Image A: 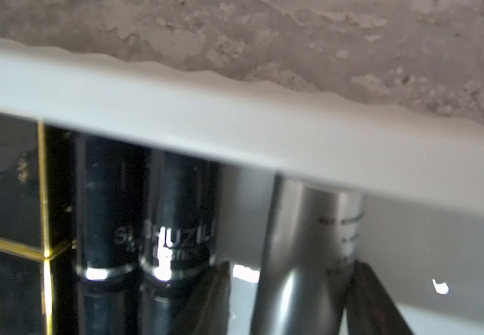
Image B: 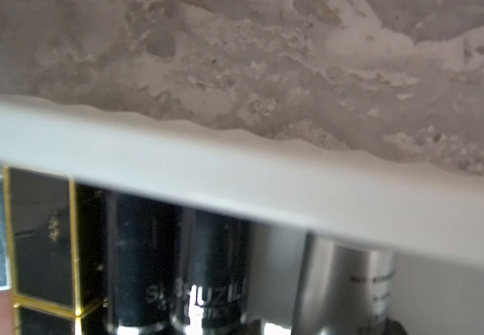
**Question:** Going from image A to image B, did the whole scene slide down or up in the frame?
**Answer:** down

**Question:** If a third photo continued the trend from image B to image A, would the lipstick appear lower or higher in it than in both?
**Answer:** higher

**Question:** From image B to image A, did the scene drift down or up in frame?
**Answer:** up

